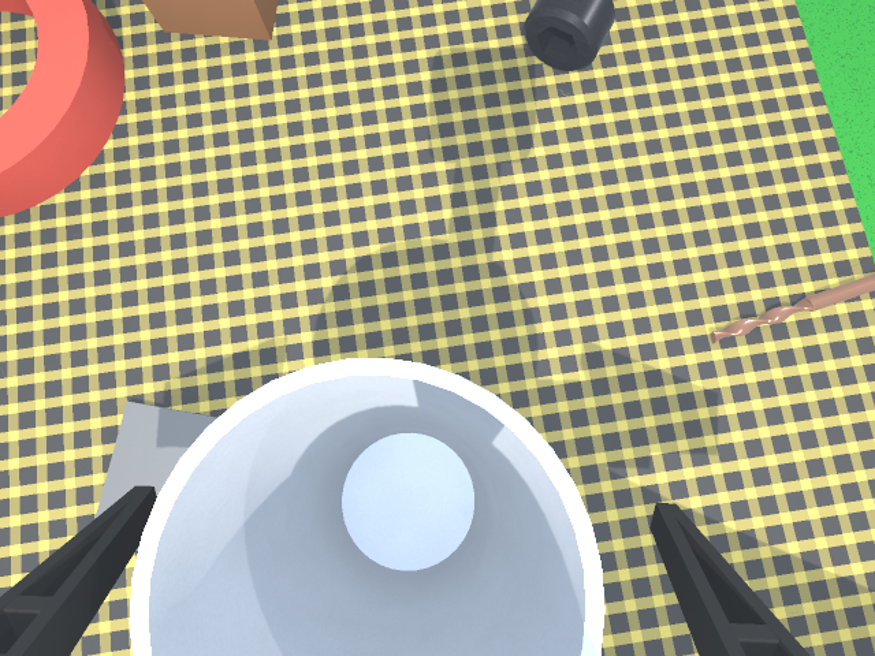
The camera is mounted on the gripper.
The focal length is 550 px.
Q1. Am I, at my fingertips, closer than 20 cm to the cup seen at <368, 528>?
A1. Yep.

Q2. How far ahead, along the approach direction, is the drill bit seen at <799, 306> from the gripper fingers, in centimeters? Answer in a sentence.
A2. Looking down the gripper's axis, the fingertips are behind the drill bit seen at <799, 306> by 10.8 cm.

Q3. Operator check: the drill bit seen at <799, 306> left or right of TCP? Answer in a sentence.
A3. To center on the drill bit seen at <799, 306>, the arm must translate right.

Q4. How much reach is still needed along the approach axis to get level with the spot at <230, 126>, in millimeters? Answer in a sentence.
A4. The axial distance from the jaws to the spot at <230, 126> is 151 mm.

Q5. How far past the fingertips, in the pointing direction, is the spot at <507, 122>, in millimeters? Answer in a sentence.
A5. The along-axis distance from the fingertips to the spot at <507, 122> works out to 155 mm.

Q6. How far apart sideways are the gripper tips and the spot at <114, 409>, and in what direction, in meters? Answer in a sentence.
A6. In the left-right direction, the spot at <114, 409> is displaced from the claw by 0.118 m to the left.

